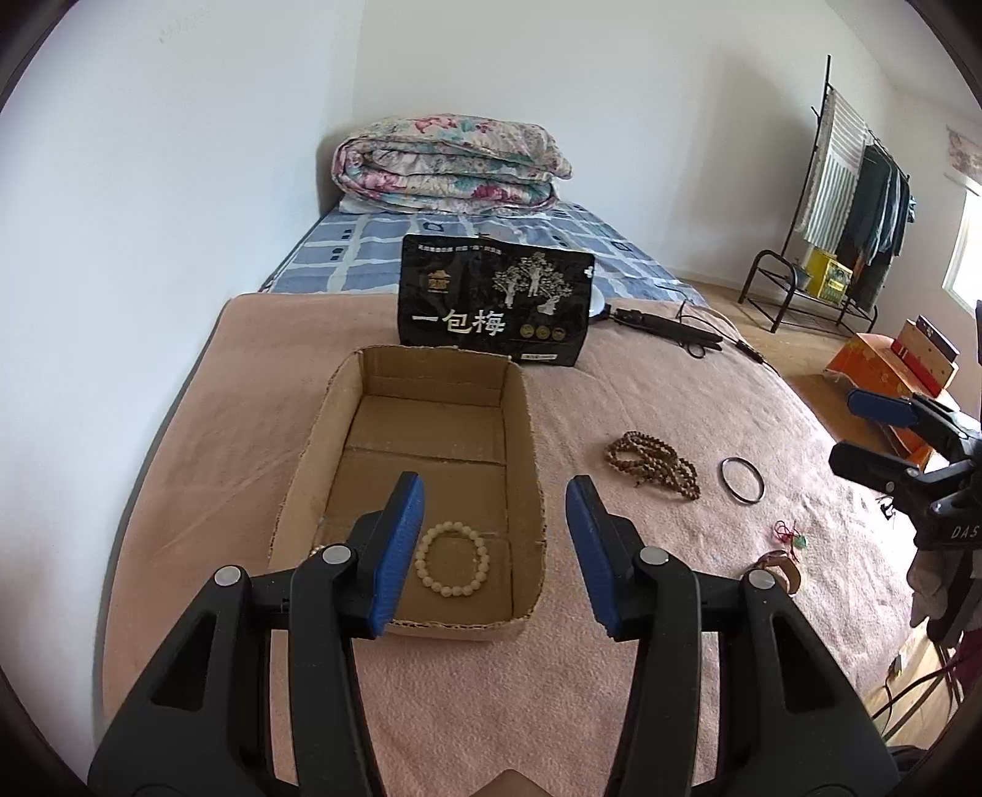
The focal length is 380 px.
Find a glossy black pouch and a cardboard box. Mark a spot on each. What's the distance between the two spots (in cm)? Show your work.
Glossy black pouch: pixel (494, 310), depth: about 45.3 cm
Cardboard box: pixel (526, 430), depth: about 31.3 cm
Difference across the image: about 13.1 cm
Depth difference = 45.3 - 31.3 = 14.0 cm
Straight-line distance = sqrt(difference across the image^2 + depth difference^2) = sqrt(13.1^2 + 14.0^2) = 19.2 cm
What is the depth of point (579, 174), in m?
1.509
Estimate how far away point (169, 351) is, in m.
0.333
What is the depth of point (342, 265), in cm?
70.9
